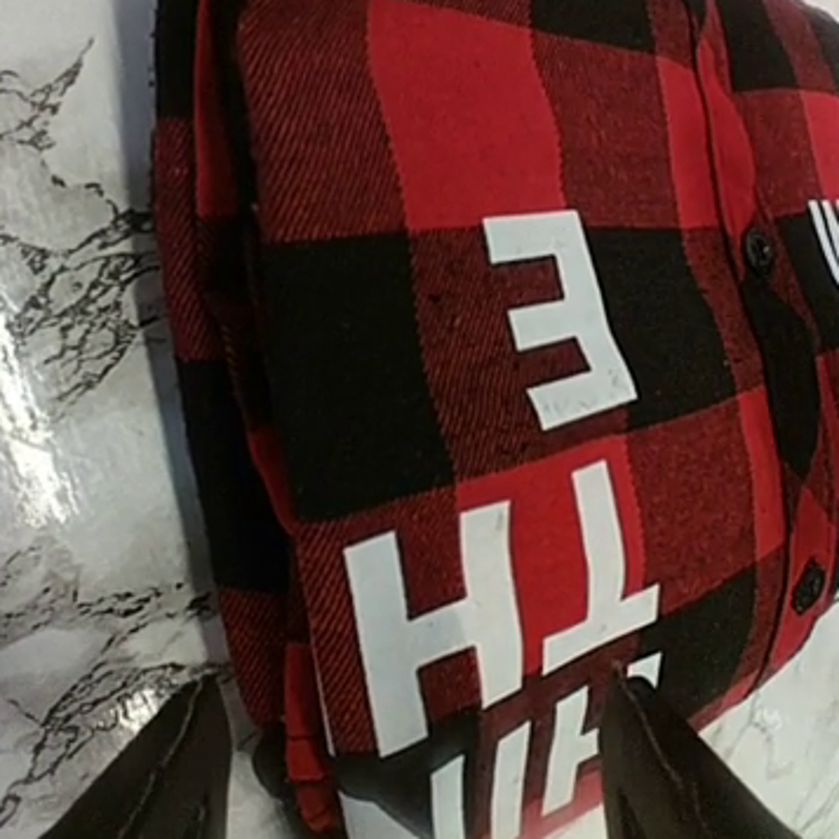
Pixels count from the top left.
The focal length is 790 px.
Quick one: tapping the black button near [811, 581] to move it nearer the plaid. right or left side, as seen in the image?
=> right
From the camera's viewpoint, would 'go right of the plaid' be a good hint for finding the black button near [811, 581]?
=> yes
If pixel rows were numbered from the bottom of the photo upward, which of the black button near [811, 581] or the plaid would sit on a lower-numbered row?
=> the black button
